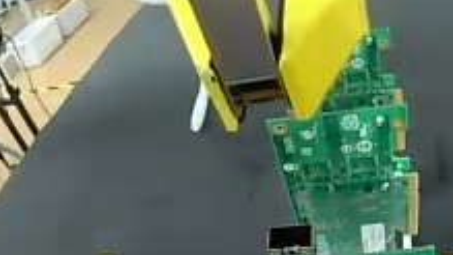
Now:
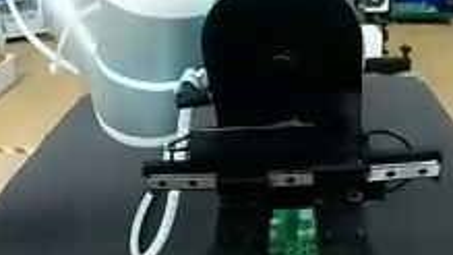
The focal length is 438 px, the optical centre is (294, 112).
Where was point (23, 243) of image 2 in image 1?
[87, 140]
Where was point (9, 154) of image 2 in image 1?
hidden
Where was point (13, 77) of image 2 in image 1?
[85, 14]
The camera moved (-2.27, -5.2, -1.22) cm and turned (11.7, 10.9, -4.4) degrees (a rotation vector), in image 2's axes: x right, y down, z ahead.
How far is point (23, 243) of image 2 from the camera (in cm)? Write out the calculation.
Match in image 1: (87, 140)
Lens distortion: too large to triangulate
Estimated depth ≈ 43.4 cm
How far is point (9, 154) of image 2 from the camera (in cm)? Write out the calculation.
Match in image 1: hidden, so can't triangulate
Estimated depth ≈ 210.1 cm
